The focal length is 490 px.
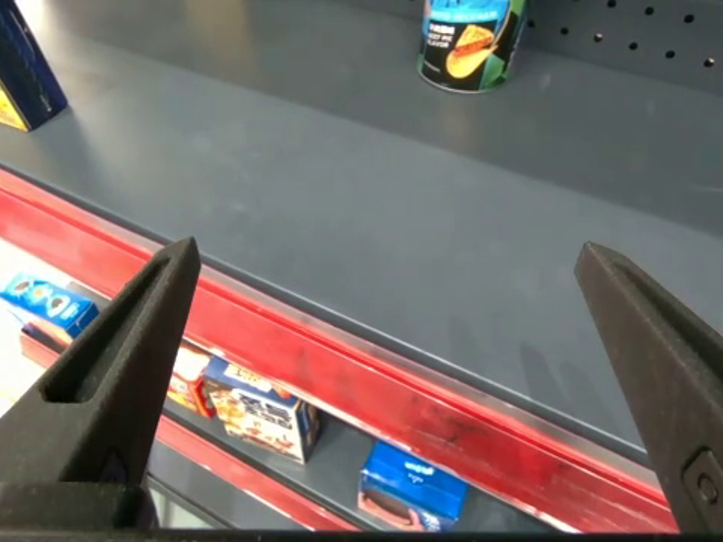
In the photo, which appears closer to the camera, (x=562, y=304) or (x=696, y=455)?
(x=696, y=455)

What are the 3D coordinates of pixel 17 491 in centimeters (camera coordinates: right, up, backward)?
(-4.2, -2.7, -5.9)

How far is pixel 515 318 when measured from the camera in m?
0.168

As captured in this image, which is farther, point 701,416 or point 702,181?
point 702,181

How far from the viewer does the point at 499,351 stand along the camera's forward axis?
0.524 feet

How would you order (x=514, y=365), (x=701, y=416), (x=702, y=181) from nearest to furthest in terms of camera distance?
(x=701, y=416) < (x=514, y=365) < (x=702, y=181)

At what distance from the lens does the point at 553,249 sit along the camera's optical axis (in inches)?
7.42

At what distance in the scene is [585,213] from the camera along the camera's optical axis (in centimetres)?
20.3

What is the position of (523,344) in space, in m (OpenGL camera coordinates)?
(0.053, -0.024, -0.162)

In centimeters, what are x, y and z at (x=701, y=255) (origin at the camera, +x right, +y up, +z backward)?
(13.2, 0.6, -19.2)

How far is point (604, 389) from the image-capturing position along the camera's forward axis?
0.154 metres

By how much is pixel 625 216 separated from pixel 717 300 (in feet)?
0.152

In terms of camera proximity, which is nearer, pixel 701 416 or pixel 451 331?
pixel 701 416

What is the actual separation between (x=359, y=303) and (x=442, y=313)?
2.8 cm

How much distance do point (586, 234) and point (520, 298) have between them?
0.159ft

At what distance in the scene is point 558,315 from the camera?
16.9 cm

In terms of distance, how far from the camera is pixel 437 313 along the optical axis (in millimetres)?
166

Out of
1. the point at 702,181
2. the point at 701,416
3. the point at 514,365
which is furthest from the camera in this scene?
the point at 702,181

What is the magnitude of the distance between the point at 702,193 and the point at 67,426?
245 mm

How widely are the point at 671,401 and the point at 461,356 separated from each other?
75 mm

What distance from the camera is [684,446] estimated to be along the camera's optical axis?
8.3cm

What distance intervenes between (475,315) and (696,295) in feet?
0.281

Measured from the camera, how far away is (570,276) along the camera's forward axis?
0.181m
